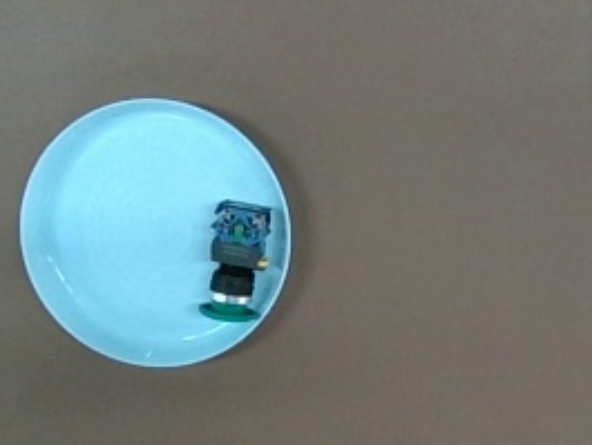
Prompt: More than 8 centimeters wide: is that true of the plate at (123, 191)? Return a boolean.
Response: True

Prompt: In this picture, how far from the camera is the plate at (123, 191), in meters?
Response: It's roughly 0.595 meters from the lens.

